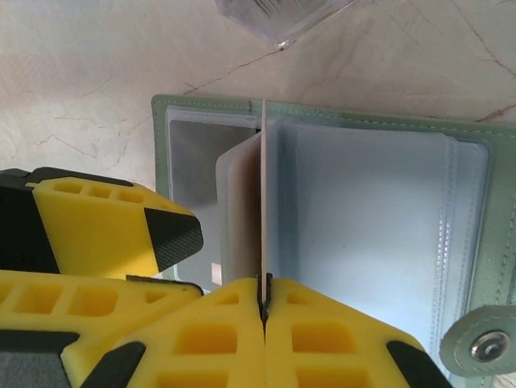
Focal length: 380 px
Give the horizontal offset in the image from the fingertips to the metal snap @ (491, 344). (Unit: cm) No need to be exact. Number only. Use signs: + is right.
5
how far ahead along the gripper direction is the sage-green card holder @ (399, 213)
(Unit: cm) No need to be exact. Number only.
4
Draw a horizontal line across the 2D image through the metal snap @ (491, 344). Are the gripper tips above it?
yes
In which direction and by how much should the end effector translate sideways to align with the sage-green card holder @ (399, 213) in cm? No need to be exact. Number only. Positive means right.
5
